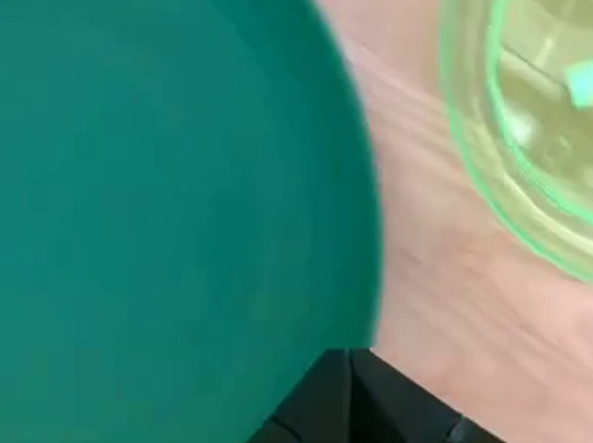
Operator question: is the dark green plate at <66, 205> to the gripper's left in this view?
yep
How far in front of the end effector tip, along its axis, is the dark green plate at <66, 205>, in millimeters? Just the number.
91
